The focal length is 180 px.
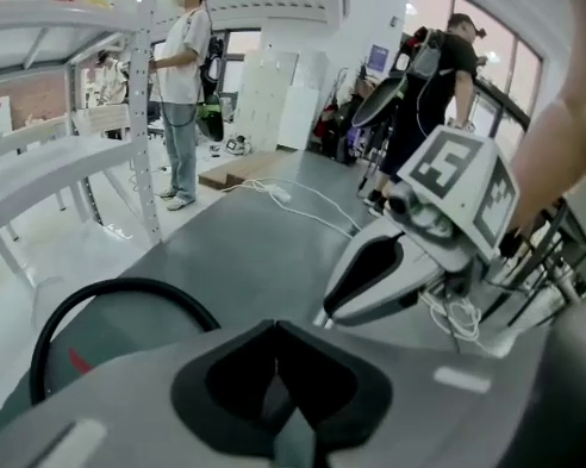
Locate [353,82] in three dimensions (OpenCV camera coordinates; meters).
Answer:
(0.970, -2.273, 2.198)

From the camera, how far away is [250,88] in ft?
8.576

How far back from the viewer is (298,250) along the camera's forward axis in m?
0.767

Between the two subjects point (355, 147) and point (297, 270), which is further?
point (355, 147)

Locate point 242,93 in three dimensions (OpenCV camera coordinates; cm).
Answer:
(-86.4, -258.1, 267.7)

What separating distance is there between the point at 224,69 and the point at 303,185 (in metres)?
4.016

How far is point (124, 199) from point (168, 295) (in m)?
0.462

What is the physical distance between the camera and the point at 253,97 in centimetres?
268.5

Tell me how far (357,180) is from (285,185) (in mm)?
1221

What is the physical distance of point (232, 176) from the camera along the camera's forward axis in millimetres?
1581

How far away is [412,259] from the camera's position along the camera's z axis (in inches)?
5.37

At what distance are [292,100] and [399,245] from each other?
3338 millimetres

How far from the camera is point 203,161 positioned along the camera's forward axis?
2316mm

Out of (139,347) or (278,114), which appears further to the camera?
(278,114)

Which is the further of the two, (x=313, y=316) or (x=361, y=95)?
(x=361, y=95)

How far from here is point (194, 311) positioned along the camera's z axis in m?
0.419

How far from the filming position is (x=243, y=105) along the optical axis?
2.789 metres
